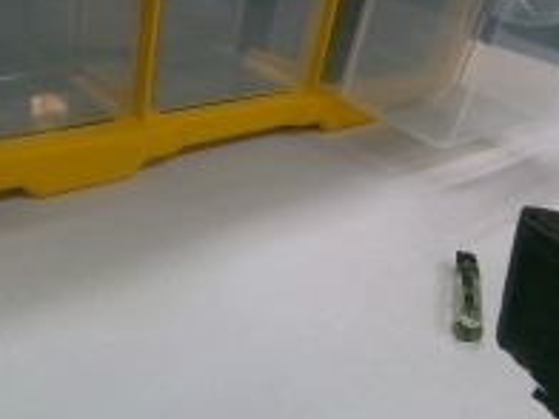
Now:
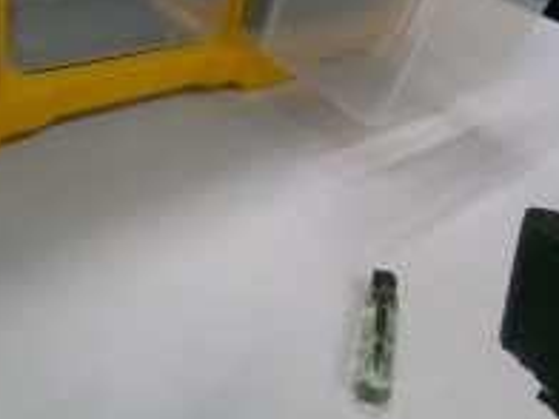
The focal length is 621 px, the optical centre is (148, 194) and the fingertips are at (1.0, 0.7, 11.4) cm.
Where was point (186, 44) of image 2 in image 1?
[278, 92]
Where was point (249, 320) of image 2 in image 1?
[358, 286]
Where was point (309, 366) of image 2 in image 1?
[411, 318]
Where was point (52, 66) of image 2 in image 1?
[179, 107]
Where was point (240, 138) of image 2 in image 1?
[328, 165]
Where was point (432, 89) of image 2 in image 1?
[488, 123]
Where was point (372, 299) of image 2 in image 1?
[457, 271]
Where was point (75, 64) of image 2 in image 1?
[194, 106]
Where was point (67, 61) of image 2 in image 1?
[188, 103]
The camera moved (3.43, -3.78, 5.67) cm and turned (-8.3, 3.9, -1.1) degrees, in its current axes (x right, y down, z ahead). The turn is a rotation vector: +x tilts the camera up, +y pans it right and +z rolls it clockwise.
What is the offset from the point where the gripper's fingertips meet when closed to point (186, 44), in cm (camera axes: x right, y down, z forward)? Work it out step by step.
In image 1: (278, 92)
Lens distortion: small
With the camera's turn undone = (278, 92) rotated by (8.3, -3.9, 1.1) degrees = (241, 1)
Disparity in x = 241 - 186 = 55 px
Pixels from centre = 241 - 148 = 93 px
Depth = (focal length * move right - pixels from centre * move ahead) / disparity = (621 * 3.43 - 93 * 5.67) / 55 = (2130.03 - 527.31) / 55 = 1602.72 / 55 = 29.1 cm
Right of the camera = (x - centre x) * depth / focal length = (186 - 148) * 29.1 / 621 = 1.8 cm
Down from the camera = (y - centre y) * depth / focal length = (44 - 194) * 29.1 / 621 = -7.0 cm
From the fingertips = (right, down, depth) - fingertips = (1.8, -7.0, 29.1) - (1.0, 0.7, 11.4) = (0.8, -7.7, 17.7) cm
Would closing now pinch that exact spot? no
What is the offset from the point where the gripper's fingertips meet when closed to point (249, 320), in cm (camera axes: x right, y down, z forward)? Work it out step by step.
In image 1: (358, 286)
Lens distortion: small
With the camera's turn undone = (358, 286) rotated by (8.3, -3.9, 1.1) degrees = (309, 198)
Disparity in y = 198 - 320 = -122 px
Pixels from centre = 198 - 194 = 4 px
Depth = (focal length * move down - pixels from centre * move ahead) / disparity = (621 * (-3.78) - 4 * 5.67) / (-122) = (-2347.38 - 22.68) / (-122) = -2370.06 / (-122) = 19.4 cm
Right of the camera = (x - centre x) * depth / focal length = (249 - 148) * 19.4 / 621 = 3.2 cm
Down from the camera = (y - centre y) * depth / focal length = (320 - 194) * 19.4 / 621 = 3.9 cm
From the fingertips = (right, down, depth) - fingertips = (3.2, 3.9, 19.4) - (1.0, 0.7, 11.4) = (2.2, 3.2, 8.0) cm
Would closing now pinch that exact spot? no
